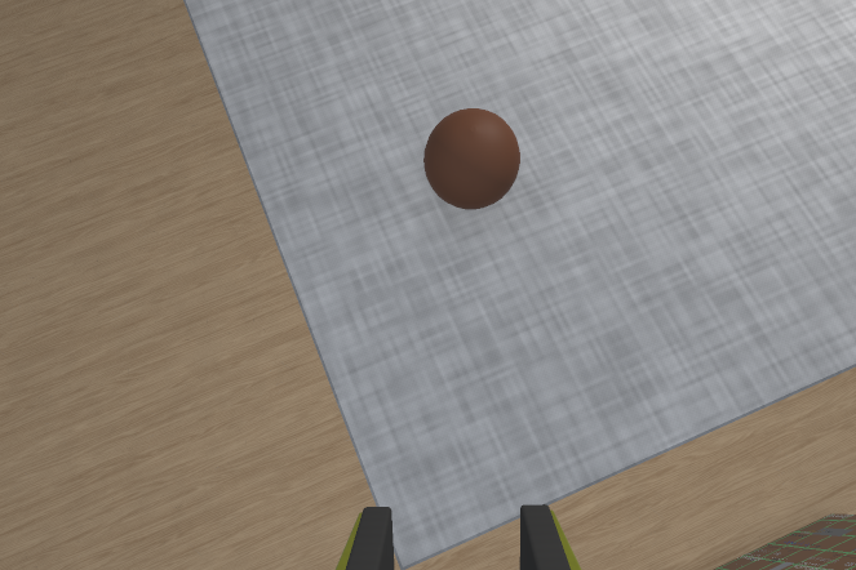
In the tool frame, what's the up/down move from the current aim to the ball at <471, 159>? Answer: Up 4.1 in
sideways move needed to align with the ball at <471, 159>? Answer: Right 0.5 in
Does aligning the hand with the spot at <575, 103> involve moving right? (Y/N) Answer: Y
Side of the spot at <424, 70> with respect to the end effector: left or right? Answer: Left
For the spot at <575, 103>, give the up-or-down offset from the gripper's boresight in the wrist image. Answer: Up 6.1 in
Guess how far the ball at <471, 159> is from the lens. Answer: 14.1 in
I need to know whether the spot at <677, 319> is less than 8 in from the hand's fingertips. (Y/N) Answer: N
